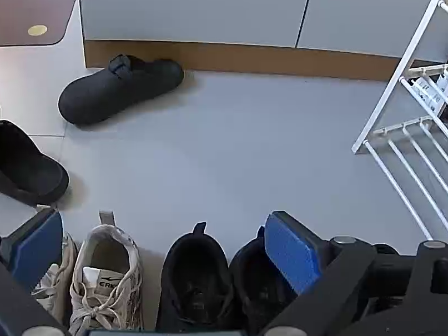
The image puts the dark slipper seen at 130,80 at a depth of 85.2 centimetres.
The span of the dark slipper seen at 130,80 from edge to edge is 10.2 centimetres.
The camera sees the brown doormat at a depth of 118.2 centimetres.
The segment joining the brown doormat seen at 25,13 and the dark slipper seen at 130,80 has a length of 54.7 centimetres.
